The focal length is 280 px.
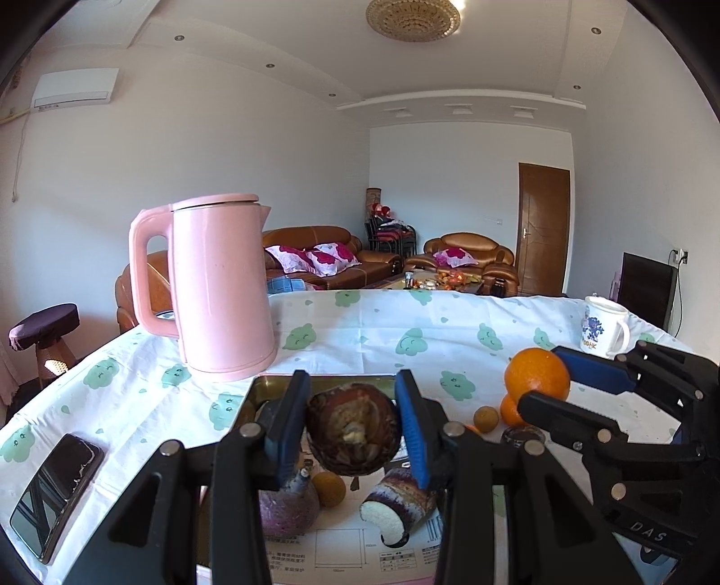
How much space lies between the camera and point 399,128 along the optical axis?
4.006m

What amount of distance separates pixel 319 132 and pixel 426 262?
2.353 meters

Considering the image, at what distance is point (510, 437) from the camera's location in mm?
195

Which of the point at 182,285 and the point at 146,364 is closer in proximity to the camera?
the point at 182,285

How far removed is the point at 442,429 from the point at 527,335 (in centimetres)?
46.4

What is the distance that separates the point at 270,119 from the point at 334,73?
3.258 feet

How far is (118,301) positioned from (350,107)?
3.951 m

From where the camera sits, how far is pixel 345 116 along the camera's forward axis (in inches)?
143.57

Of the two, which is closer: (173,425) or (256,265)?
(173,425)

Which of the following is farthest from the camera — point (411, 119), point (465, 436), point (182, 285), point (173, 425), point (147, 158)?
point (411, 119)

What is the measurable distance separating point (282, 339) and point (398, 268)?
333.8 centimetres

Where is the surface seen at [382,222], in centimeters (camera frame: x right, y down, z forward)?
(47.4, -134.5, 415.4)

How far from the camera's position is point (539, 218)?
3332mm

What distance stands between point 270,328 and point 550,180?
15.007 feet

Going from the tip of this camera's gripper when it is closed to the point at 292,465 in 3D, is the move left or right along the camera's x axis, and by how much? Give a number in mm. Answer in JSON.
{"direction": "left", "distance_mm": 19}

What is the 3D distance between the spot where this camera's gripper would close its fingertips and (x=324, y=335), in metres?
0.306

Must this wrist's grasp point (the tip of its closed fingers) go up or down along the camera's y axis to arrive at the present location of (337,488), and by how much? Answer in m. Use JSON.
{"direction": "down", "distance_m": 0.091}

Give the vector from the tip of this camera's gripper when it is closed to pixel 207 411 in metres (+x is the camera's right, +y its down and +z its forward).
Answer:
(-0.157, 0.078, 0.123)

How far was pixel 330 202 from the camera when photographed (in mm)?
3771

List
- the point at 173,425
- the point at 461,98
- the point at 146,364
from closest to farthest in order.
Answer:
the point at 173,425 < the point at 146,364 < the point at 461,98

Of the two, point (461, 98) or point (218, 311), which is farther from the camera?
point (461, 98)

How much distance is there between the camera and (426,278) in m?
2.302

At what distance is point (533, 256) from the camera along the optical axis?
3514 millimetres

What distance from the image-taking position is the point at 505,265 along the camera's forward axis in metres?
3.245

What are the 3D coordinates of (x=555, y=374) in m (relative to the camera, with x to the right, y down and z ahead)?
(0.102, 0.033, 0.108)

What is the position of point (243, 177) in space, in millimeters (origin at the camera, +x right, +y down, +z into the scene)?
(-1141, -1363, 2487)

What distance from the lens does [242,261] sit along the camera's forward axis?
309 millimetres
